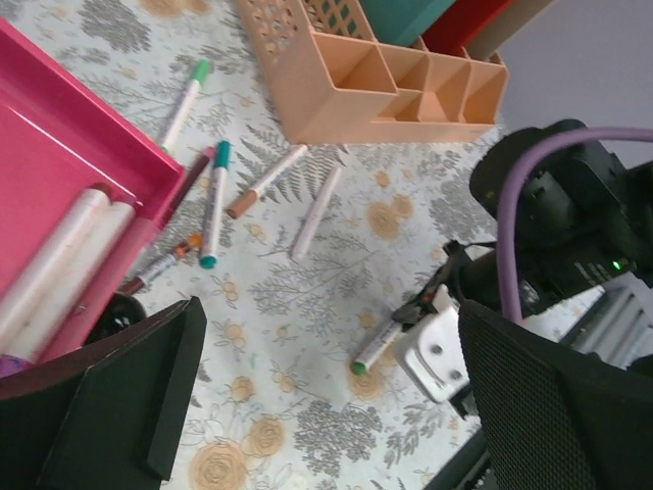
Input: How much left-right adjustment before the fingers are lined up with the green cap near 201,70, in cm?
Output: Best guess: 12cm left.
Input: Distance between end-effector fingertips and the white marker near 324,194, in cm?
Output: About 30cm straight-line.
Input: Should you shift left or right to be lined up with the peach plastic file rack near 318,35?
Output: For the peach plastic file rack near 318,35, it's left.
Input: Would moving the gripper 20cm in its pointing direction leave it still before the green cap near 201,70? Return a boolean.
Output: true
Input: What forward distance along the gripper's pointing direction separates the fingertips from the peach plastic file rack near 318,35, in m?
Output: 0.33m along the approach axis.
